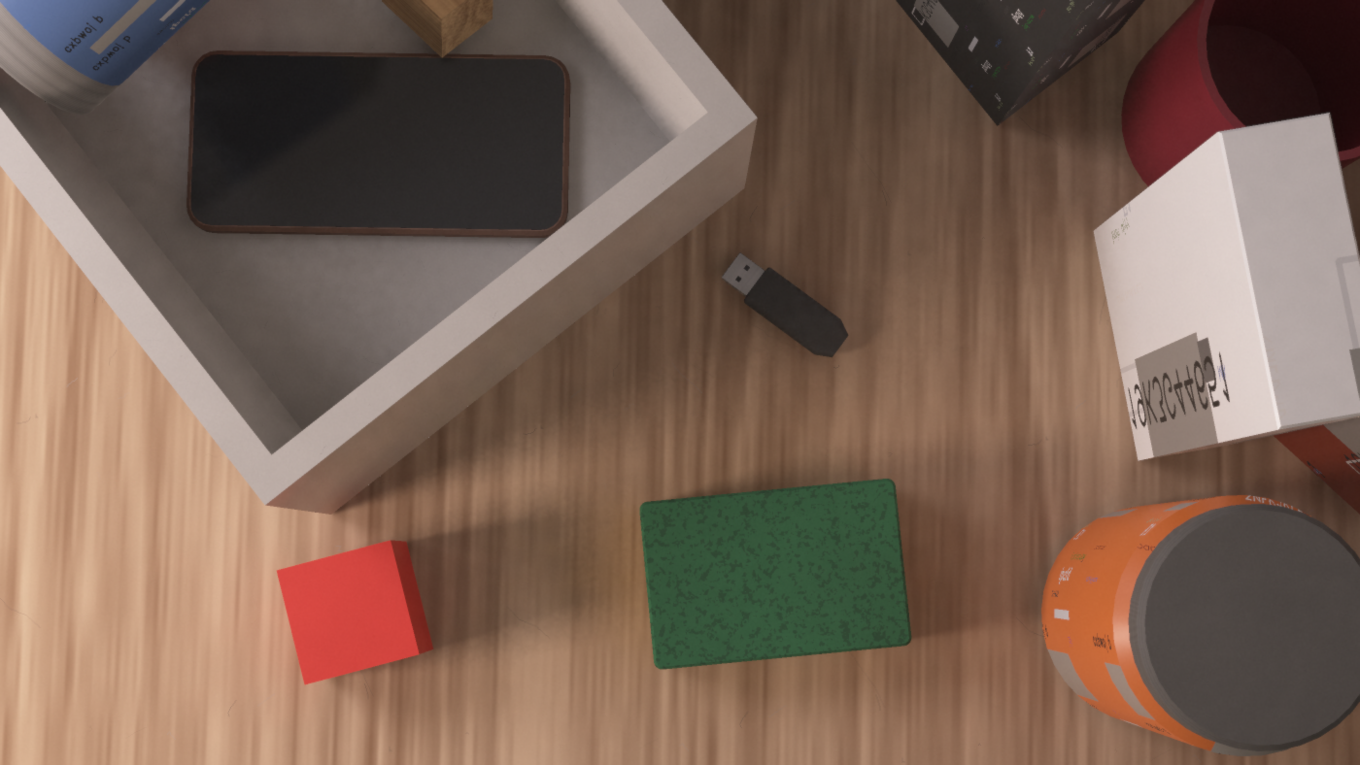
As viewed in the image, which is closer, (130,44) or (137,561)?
(130,44)

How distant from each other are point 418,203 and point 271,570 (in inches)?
5.86

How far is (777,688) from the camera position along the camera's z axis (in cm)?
73.7

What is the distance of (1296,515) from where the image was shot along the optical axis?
0.60m

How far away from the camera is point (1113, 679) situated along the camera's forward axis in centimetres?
63.1

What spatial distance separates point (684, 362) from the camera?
0.75 metres

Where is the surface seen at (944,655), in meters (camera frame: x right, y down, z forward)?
(0.099, 0.103, 0.738)

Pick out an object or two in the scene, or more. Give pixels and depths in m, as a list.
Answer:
- sponge (774, 574): 0.705 m
- block (355, 611): 0.698 m

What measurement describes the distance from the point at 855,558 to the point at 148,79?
32.5 centimetres

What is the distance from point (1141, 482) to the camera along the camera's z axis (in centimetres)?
74.4

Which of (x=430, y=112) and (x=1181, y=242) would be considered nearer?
(x=1181, y=242)

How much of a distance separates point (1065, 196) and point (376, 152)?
26.3cm

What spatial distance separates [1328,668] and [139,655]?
424mm

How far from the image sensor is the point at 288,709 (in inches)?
28.98

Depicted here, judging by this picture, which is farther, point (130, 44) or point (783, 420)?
point (783, 420)

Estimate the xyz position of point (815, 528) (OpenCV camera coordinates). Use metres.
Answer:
(0.049, 0.052, 0.707)

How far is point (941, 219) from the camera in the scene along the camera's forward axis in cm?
75.3

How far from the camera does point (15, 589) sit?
2.427ft
